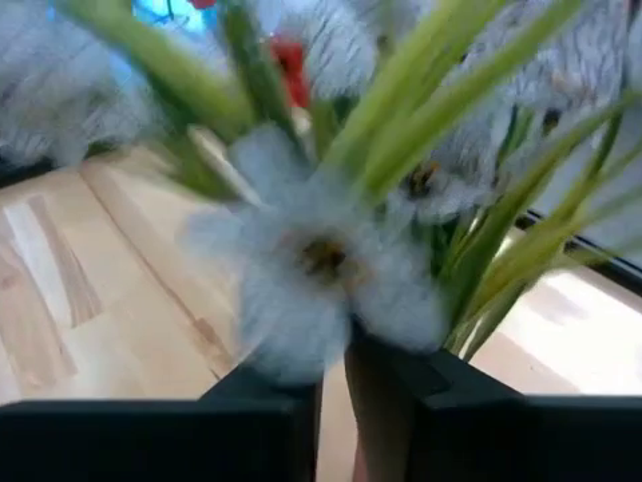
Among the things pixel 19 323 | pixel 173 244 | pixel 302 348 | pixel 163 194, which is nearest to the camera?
pixel 302 348

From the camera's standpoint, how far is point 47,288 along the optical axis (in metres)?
0.417

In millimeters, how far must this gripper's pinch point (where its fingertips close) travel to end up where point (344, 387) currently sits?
262

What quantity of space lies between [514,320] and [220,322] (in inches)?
10.57

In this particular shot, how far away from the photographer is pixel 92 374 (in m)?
0.352

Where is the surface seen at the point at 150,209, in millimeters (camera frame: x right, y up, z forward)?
(-204, 38, 509)

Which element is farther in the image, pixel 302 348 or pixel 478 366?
pixel 478 366

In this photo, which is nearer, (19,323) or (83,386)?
(83,386)

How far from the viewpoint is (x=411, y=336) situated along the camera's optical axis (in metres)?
0.077

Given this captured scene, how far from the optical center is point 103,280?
42.8 centimetres

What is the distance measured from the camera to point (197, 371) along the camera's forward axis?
0.358 metres

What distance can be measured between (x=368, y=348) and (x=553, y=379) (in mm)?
346

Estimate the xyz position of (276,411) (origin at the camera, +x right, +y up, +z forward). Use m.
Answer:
(-0.004, -0.014, 0.036)

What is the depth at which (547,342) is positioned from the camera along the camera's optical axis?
15.30 inches

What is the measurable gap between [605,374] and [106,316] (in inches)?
17.16

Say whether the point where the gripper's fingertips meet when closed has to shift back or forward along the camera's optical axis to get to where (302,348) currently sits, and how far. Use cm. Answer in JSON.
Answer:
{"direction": "back", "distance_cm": 3.8}

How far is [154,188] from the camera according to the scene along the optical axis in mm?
541

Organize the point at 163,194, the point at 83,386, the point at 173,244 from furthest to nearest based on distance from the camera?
1. the point at 163,194
2. the point at 173,244
3. the point at 83,386

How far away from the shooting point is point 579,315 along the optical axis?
41.2 centimetres

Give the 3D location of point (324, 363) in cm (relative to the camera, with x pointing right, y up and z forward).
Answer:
(0.0, -2.0, 7.0)

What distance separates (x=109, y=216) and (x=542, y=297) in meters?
0.475

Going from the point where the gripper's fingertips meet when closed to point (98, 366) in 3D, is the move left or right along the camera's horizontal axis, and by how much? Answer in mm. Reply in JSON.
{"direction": "left", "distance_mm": 193}

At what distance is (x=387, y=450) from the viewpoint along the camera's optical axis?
0.243ft

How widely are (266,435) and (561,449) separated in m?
0.024

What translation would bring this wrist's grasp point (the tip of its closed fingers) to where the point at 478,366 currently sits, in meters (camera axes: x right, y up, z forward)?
(0.126, -0.087, 0.260)

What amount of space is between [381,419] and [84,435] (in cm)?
5.4

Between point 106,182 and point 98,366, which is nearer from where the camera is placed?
point 98,366
